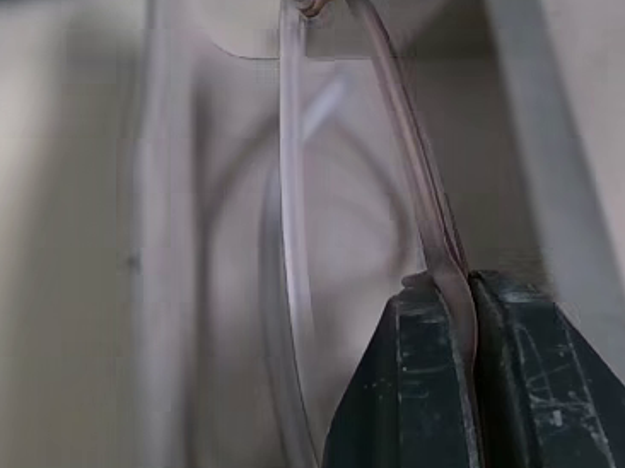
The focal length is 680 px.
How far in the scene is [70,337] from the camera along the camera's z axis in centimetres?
14.7

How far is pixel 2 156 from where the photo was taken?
0.541ft

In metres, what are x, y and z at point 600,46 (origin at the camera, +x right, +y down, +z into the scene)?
(0.081, -0.053, 0.182)

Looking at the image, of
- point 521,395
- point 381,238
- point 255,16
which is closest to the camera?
point 521,395

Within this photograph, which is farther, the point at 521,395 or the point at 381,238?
the point at 381,238

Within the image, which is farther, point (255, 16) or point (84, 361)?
point (255, 16)

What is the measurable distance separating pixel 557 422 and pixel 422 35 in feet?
0.409

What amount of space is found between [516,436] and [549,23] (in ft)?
0.495

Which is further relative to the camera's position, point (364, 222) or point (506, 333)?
point (364, 222)

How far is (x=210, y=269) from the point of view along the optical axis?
0.477 ft

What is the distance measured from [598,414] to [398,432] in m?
0.020

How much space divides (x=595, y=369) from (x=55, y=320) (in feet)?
0.378

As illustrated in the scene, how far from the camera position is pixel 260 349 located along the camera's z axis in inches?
5.39

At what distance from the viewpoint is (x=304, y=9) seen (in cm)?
16.0

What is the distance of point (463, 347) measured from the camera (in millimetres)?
84

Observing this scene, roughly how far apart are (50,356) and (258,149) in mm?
62

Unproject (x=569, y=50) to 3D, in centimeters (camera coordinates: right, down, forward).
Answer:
(7.2, -5.1, 18.1)

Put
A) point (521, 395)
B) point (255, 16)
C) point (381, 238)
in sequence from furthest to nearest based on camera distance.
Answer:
point (255, 16) → point (381, 238) → point (521, 395)

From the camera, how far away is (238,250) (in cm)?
14.7

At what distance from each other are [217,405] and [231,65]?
79mm

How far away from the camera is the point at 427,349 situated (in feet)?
0.249

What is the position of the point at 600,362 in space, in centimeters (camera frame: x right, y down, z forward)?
(3.2, 1.4, 7.1)

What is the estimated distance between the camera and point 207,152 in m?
0.156
